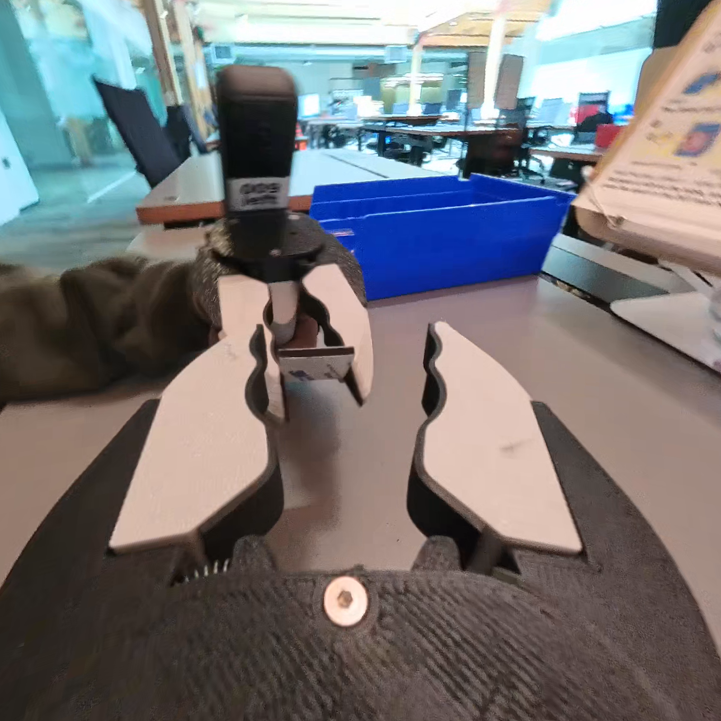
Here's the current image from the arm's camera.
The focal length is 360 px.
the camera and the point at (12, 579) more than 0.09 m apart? no
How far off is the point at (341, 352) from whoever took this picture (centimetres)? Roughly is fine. 15 cm
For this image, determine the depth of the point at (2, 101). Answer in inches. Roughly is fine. 147 in
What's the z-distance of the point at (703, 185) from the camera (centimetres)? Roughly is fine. 29 cm
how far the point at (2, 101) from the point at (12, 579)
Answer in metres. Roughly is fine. 6.08 m
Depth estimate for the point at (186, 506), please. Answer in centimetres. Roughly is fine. 7 cm
